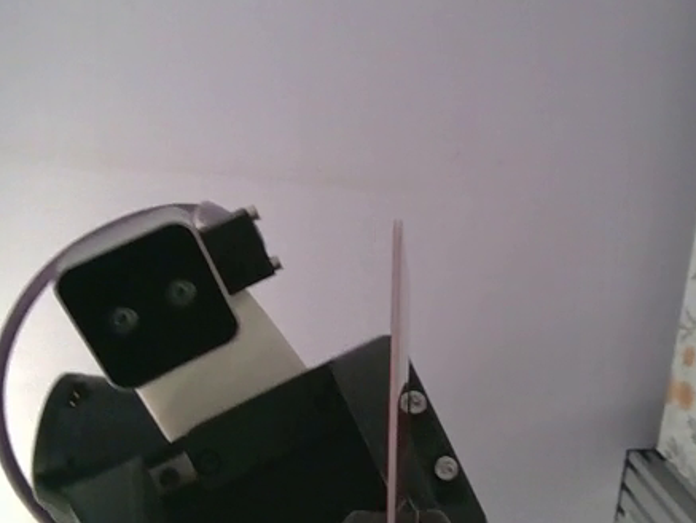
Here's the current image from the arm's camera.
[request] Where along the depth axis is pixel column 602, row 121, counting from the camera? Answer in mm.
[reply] 670 mm
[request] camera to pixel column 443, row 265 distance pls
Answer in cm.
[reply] 70.0 cm
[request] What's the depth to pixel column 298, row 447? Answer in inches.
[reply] 7.6 in
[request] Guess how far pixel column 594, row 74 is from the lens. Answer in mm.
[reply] 659 mm
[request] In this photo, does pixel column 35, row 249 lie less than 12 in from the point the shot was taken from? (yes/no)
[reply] no
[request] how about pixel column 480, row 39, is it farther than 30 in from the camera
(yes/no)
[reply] no
